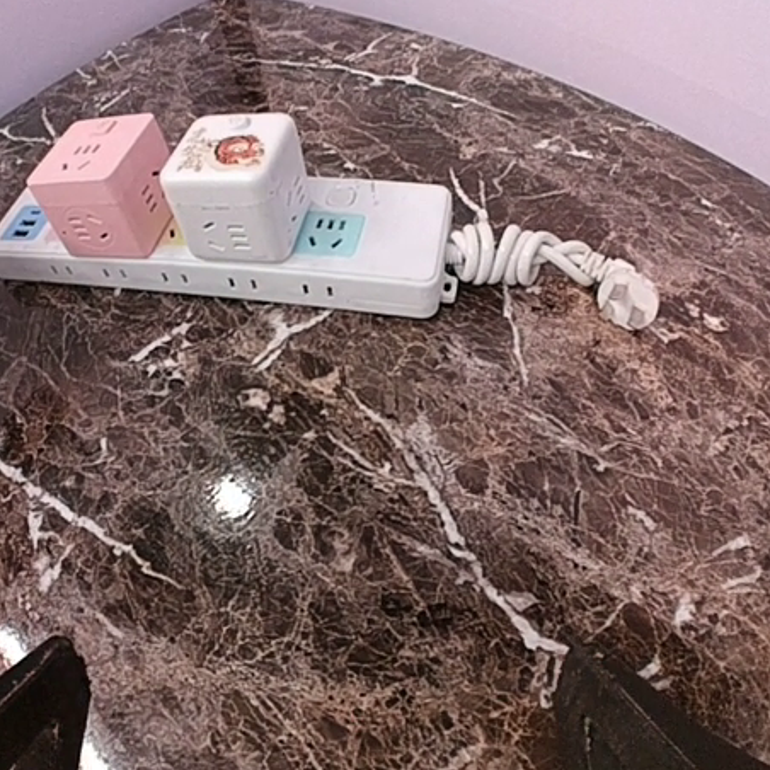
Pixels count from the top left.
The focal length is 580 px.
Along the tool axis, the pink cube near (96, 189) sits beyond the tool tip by 222 mm.
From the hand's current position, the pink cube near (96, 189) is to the left.
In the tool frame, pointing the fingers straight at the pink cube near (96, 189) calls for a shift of 115 mm to the left and 59 mm up.
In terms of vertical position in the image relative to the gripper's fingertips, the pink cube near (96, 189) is further up.
